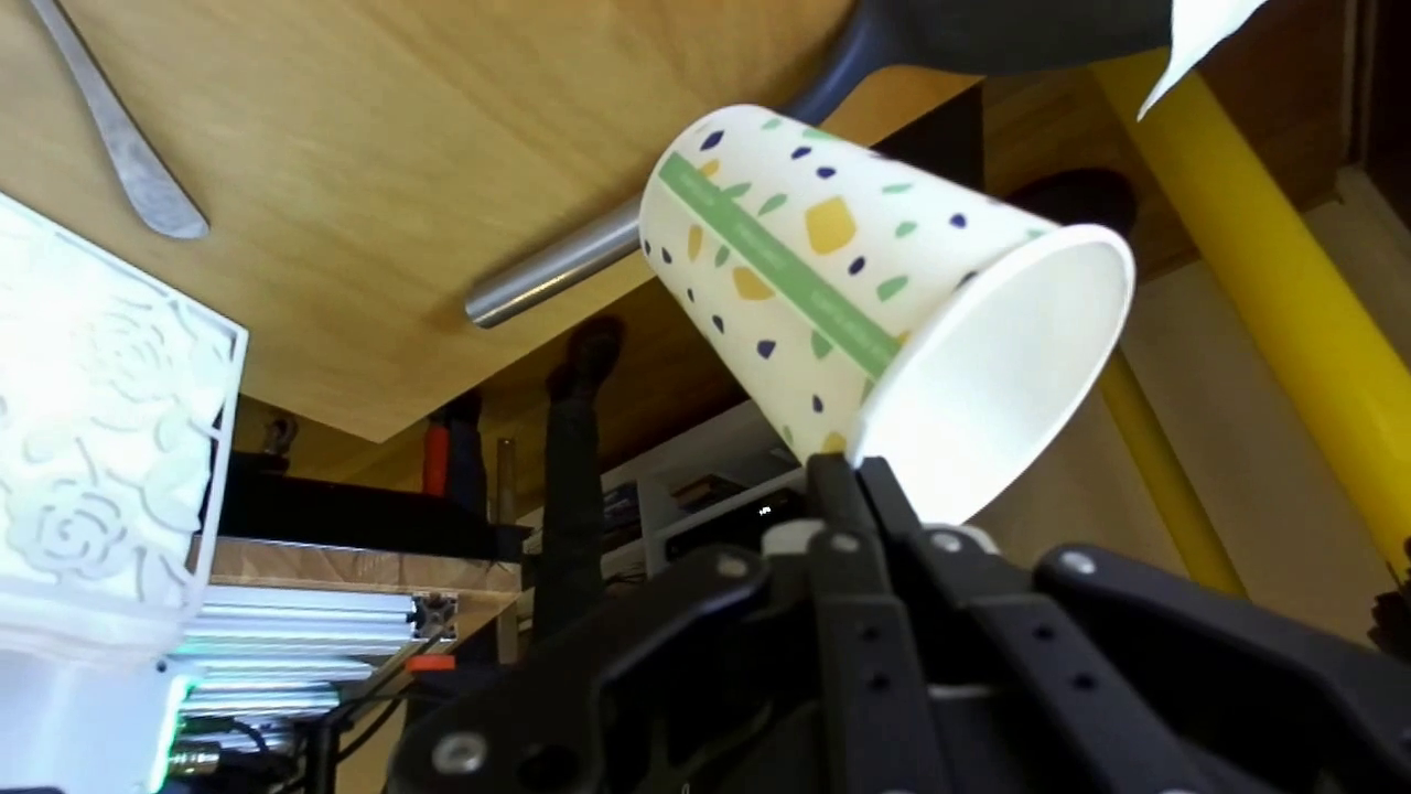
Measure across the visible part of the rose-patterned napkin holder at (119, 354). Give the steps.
Real size: about 17.3 cm
Edges: (124, 263), (124, 663)
Size in pixels = 663 - 263 = 400 px
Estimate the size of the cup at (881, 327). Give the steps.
Real size: about 12.5 cm
Edges: (641, 243), (1081, 398)
Size in pixels = sqrt((1081 - 641)^2 + (398 - 243)^2) = 467 px
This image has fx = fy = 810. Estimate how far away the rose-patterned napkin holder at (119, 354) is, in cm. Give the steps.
Depth = focal length * real size / size in pixels = 810 * 17.3 / 400 = 35.0 cm
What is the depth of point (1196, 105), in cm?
60.0
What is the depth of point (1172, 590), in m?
0.112
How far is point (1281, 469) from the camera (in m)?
1.544
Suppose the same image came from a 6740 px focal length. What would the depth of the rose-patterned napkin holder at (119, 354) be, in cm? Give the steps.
Depth = focal length * real size / size in pixels = 6740 * 17.3 / 400 = 291.5 cm
